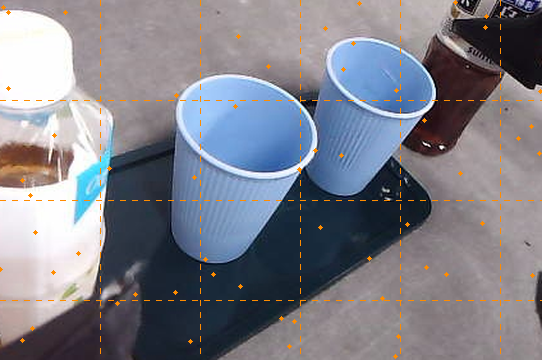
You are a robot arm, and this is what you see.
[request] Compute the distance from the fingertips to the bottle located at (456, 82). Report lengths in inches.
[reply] 15.6 inches away.
